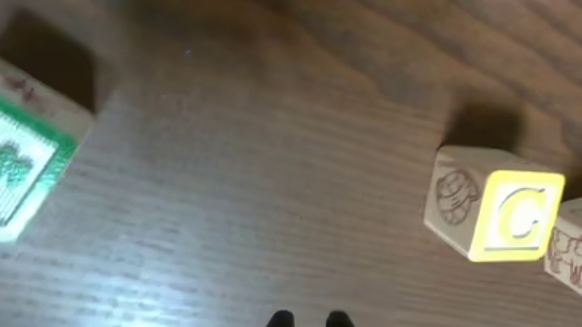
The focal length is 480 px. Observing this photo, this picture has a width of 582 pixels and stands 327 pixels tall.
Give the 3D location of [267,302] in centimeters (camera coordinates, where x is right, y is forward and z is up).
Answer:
(-0.8, 16.9, -4.9)

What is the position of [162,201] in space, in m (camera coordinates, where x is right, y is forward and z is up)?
(-0.040, 0.149, -0.012)

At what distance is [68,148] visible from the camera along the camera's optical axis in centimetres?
11.0

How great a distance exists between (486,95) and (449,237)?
5.2cm

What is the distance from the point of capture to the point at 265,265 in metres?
0.164

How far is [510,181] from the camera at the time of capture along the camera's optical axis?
5.63 inches

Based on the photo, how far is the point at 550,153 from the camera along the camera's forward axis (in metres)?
0.181

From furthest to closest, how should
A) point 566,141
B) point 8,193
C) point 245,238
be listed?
point 566,141, point 245,238, point 8,193

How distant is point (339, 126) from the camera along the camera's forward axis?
0.515 feet

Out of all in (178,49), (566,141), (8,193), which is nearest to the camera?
(8,193)

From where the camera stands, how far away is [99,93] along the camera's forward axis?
0.136 metres

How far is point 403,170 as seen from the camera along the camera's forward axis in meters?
0.167

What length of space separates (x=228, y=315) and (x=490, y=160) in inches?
4.06

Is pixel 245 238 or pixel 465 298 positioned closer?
pixel 245 238

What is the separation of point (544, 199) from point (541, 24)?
0.063 m

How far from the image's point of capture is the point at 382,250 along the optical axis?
17.5 cm

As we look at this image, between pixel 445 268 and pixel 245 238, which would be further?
pixel 445 268

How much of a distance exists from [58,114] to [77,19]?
0.095 feet

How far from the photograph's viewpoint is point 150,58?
13.7cm

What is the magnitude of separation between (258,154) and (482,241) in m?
0.075

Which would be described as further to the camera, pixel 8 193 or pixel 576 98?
pixel 576 98

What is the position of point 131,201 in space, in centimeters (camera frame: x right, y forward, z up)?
(-4.8, 14.7, -1.2)

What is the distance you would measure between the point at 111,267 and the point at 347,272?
0.262 feet
